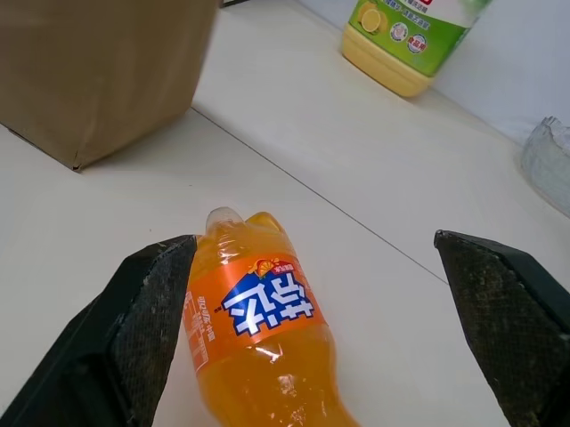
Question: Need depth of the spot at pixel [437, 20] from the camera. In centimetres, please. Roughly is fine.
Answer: About 42 centimetres.

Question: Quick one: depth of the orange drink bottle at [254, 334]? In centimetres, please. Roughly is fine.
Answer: About 14 centimetres.

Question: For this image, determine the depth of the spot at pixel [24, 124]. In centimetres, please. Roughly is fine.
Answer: About 20 centimetres.

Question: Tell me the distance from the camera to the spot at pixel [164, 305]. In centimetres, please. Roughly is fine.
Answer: About 8 centimetres.

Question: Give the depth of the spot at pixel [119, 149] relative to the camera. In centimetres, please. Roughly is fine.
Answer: About 24 centimetres.

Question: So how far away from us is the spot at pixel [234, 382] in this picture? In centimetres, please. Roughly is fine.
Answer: About 13 centimetres.

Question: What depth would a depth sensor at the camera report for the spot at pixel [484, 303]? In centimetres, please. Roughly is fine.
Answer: About 8 centimetres.

